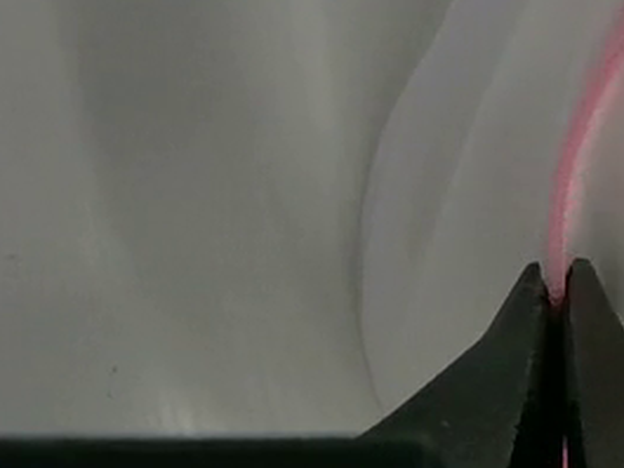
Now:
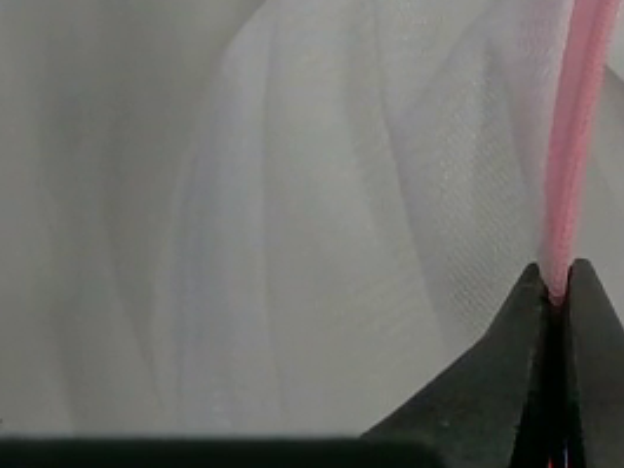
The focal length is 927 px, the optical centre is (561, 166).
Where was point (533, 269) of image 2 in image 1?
on the gripper
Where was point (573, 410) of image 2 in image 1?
on the gripper
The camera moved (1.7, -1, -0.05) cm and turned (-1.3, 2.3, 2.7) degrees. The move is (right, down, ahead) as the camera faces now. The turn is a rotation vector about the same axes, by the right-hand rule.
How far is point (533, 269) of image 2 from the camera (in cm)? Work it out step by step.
Match in image 1: it moves with the camera, so can't triangulate
Depth by eye: about 14.2 cm
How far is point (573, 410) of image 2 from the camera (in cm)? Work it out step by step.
Match in image 1: it moves with the camera, so can't triangulate
Depth by eye: about 8.8 cm
